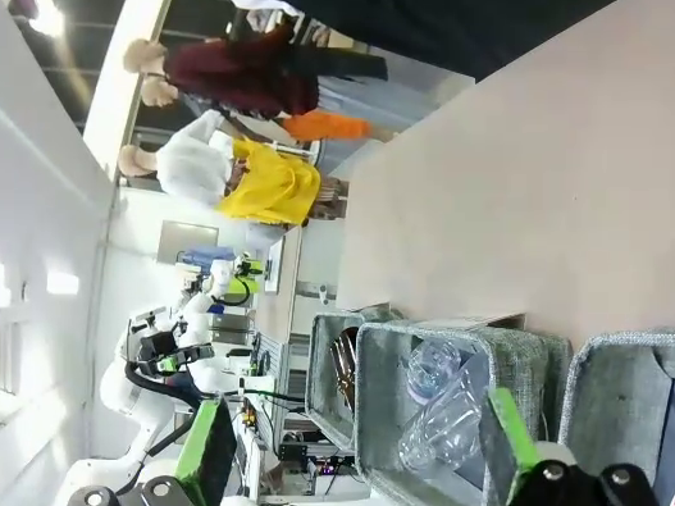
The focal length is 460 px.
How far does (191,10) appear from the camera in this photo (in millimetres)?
5116

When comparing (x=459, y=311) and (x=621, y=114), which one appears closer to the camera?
(x=621, y=114)

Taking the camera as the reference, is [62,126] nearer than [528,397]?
No

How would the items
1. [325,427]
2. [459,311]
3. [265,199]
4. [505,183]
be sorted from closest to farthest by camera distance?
[505,183], [459,311], [325,427], [265,199]

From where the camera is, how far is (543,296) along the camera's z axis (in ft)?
1.461

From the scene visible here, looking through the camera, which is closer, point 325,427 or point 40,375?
point 325,427

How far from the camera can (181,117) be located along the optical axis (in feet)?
17.742

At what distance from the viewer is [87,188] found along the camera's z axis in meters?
4.249

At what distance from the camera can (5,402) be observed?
2.432 metres

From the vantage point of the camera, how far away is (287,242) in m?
2.388

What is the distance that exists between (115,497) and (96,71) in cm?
607.6

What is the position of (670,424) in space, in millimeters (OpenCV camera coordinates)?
(247, 123, 265)

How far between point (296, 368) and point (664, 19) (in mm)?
2280

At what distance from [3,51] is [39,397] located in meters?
2.575

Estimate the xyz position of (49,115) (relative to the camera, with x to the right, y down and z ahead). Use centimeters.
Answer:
(-219.5, -107.4, 298.5)

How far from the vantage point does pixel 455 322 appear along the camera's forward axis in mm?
513

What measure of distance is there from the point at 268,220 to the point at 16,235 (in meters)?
1.832

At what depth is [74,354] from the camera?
4.028 meters

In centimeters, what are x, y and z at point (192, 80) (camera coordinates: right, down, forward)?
(-62.0, -74.7, 184.6)

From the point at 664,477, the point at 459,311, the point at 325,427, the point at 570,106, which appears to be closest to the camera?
the point at 664,477

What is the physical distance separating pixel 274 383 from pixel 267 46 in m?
1.569

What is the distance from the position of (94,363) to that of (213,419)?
18.238ft

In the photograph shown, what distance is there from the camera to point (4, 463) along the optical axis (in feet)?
7.509
